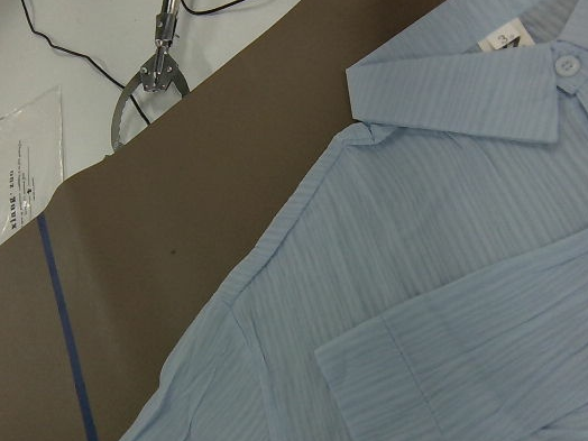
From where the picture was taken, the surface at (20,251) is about 0.472 m away.
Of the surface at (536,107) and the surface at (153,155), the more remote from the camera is the surface at (153,155).
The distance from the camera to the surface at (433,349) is 0.293 m.
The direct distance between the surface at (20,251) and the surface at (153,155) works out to 0.166 m.
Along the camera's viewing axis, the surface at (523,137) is 0.299 m out.
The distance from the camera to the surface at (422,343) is 0.296 m.
